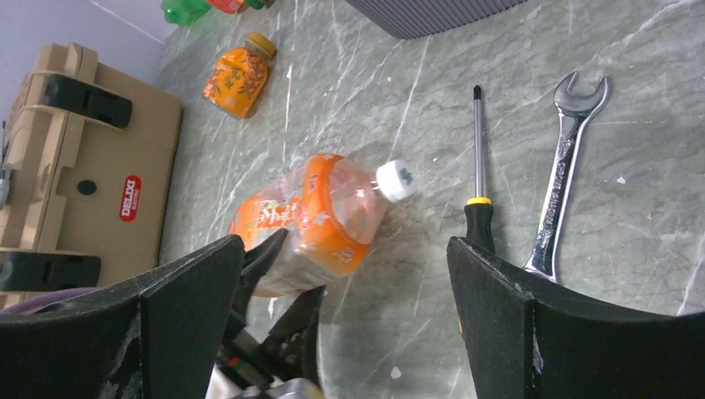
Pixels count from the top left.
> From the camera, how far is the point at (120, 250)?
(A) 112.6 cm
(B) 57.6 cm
B
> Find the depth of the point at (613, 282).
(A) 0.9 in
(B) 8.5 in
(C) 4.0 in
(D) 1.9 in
B
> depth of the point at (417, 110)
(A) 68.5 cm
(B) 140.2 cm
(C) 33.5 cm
C
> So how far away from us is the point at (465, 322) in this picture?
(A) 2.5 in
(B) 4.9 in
B
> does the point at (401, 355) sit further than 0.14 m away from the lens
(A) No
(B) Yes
B
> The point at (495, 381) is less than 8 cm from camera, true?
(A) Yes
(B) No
B
